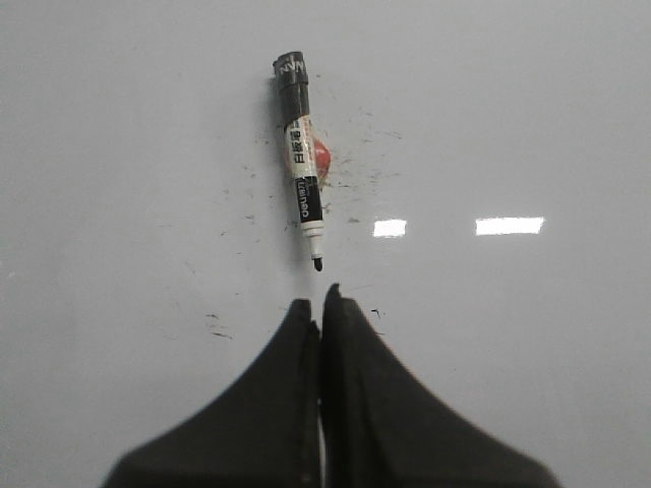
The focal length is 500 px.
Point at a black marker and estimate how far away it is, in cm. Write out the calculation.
Location: (290, 71)
Opposite edges: (288, 53), (321, 268)
Apparent size = sqrt((321 - 288)**2 + (268 - 53)**2) = 218 px
Real size ~ 13.7 cm
Distance from the camera = focal length * real size / apparent size = 500 * 13.7 / 218 = 31.4 cm
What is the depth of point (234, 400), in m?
0.076
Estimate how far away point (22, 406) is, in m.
0.320
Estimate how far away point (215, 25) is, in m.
0.349
